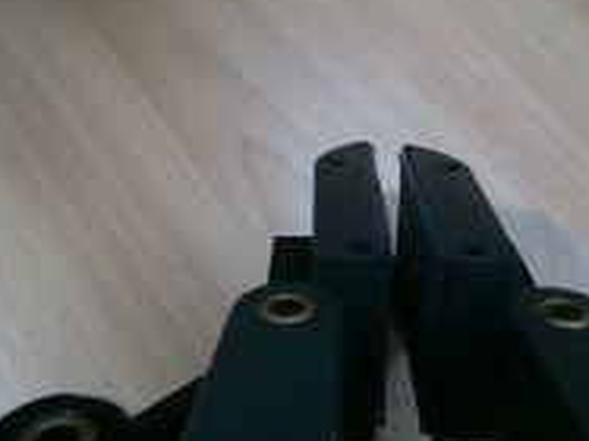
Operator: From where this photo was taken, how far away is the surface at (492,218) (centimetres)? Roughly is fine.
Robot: ~8 centimetres
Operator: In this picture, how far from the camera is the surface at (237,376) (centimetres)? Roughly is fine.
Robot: ~6 centimetres
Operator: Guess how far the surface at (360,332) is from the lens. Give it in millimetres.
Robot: ~80 millimetres
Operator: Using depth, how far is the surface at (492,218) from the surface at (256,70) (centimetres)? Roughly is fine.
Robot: ~10 centimetres
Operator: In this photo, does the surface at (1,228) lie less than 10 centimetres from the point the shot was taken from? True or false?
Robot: false
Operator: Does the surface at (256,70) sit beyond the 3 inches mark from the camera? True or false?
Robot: true
